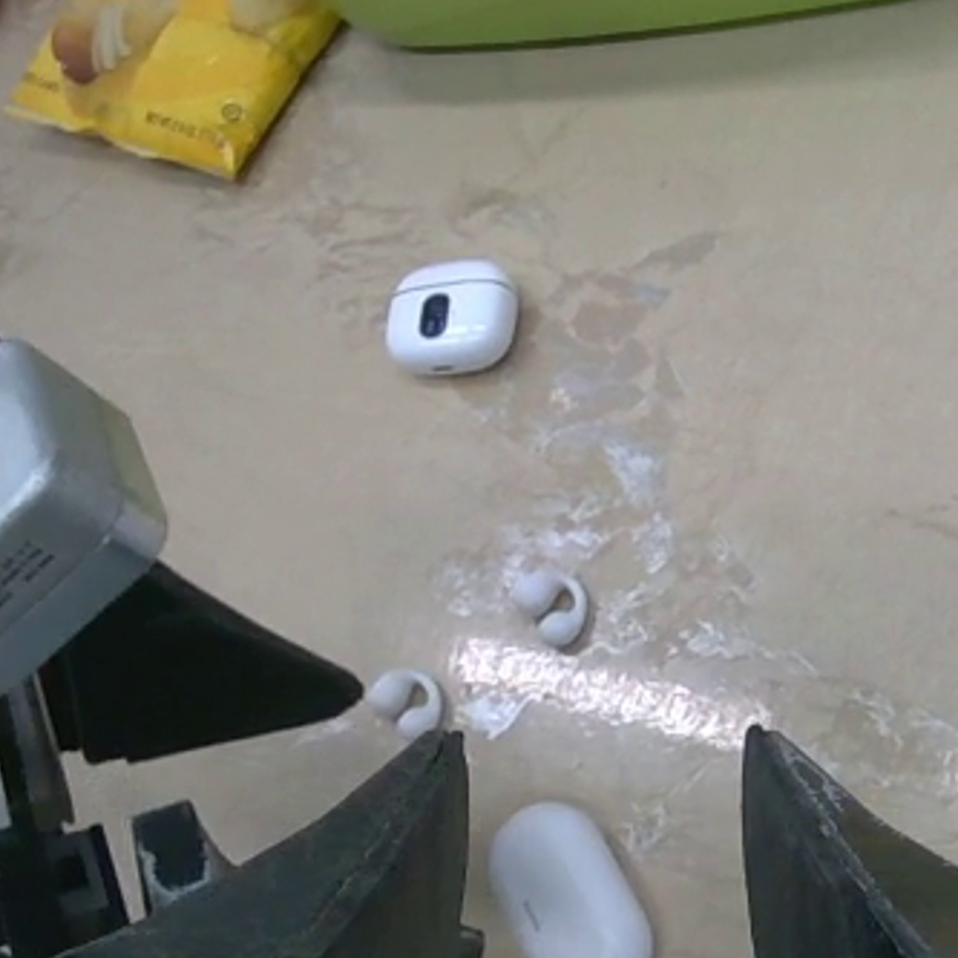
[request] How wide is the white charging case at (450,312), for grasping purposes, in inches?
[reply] 2.0 inches
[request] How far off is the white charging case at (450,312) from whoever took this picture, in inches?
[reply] 17.0 inches
